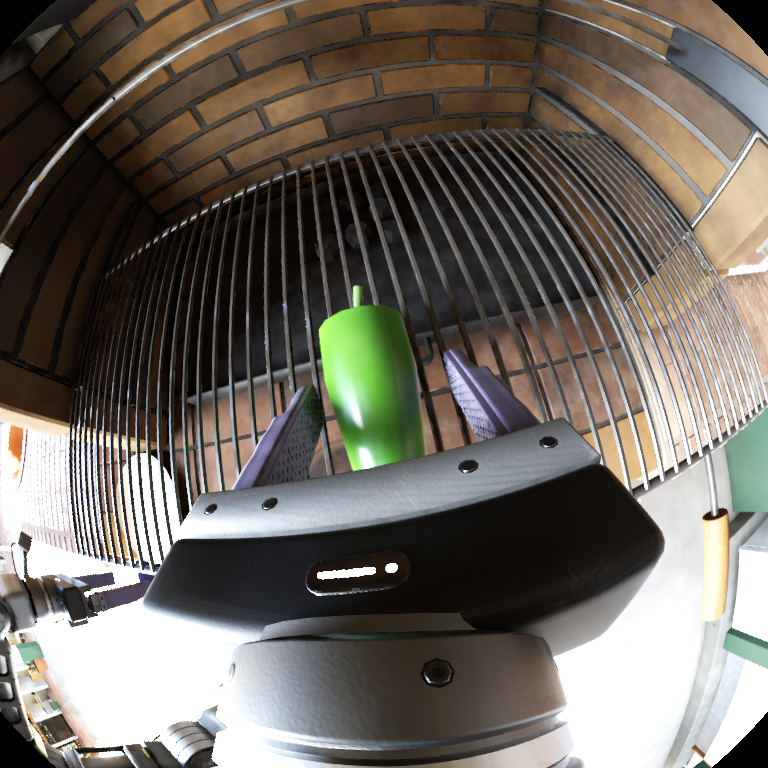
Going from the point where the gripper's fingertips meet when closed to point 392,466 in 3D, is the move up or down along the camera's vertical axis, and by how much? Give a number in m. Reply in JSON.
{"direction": "down", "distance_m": 0.020}

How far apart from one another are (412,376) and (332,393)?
0.143 feet

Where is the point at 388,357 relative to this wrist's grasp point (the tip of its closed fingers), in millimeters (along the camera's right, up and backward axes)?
(3, 14, 33)

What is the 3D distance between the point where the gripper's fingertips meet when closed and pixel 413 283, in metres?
0.346

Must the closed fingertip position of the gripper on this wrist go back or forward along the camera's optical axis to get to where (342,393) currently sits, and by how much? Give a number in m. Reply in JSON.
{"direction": "back", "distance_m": 0.032}

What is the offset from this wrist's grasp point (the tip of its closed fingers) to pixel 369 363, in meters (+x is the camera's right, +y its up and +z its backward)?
(-0.006, 0.011, 0.036)

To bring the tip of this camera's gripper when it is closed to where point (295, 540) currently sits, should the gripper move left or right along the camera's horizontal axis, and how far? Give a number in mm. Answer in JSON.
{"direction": "left", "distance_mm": 18}

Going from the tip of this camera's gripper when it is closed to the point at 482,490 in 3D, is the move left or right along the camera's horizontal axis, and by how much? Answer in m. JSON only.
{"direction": "right", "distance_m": 0.022}

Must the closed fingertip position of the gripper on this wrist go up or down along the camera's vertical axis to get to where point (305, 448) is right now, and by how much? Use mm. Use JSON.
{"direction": "down", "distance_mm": 31}

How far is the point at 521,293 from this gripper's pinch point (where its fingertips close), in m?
0.125

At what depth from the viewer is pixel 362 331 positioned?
0.155m

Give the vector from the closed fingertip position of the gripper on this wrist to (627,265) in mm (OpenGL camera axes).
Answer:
(222, 108, -13)

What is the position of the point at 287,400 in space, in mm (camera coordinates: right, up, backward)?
(-153, -26, -465)

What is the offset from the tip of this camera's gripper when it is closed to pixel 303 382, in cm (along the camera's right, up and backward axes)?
(-12.6, 0.3, -28.4)

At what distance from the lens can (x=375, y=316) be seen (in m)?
0.159

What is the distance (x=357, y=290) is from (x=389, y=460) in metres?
0.104

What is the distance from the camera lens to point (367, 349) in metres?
0.152

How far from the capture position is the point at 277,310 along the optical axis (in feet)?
1.674

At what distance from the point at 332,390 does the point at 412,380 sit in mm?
43

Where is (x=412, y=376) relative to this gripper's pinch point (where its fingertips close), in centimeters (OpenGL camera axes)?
(1.6, 0.5, 2.5)
